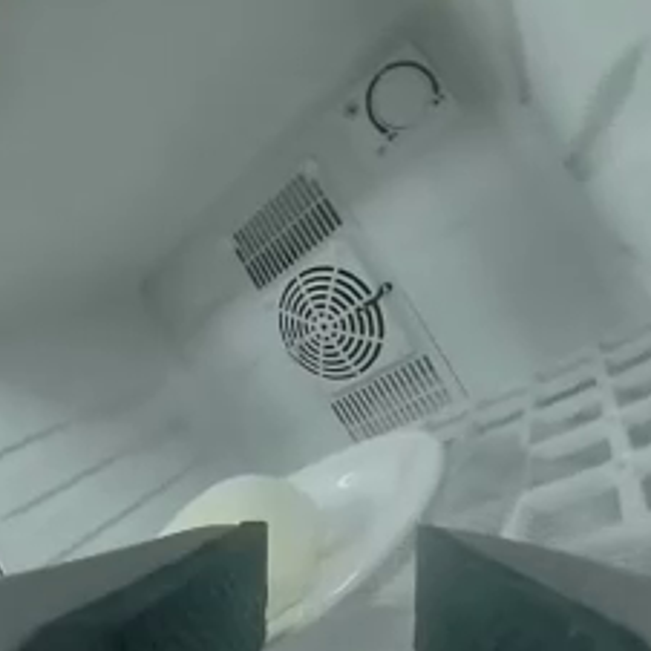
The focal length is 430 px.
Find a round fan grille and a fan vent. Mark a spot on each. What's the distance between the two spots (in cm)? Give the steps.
Round fan grille: pixel (332, 321), depth ≈ 28.9 cm
Fan vent: pixel (301, 217), depth ≈ 29.2 cm
Gap across the image ≈ 7.4 cm
Depth gap = 29.2 - 28.9 = 0.3 cm
Total distance = √(gap across the image² + depth gap²) = √(7.4² + 0.3²) = 7.4 cm
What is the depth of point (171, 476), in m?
0.330
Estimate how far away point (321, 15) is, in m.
0.196
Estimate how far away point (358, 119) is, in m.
0.257
